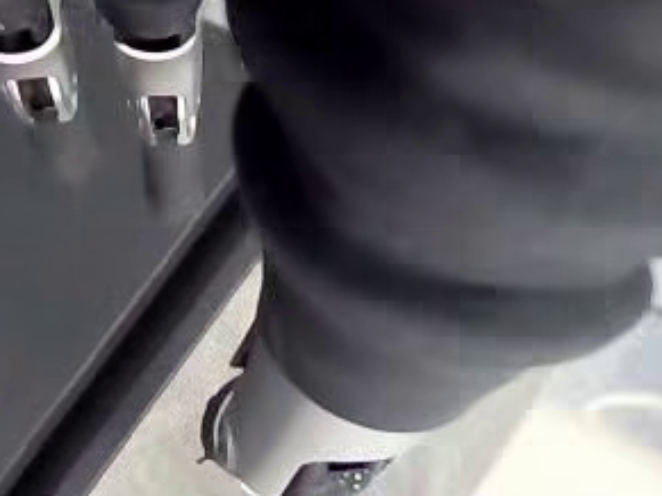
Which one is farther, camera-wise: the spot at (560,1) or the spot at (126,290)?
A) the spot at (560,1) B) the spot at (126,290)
B
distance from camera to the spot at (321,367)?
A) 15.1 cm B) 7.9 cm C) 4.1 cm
B
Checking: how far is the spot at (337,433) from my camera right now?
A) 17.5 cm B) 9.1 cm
B
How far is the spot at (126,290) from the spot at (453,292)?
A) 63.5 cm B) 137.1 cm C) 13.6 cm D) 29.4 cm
D
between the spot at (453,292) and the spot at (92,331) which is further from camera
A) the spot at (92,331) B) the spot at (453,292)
A
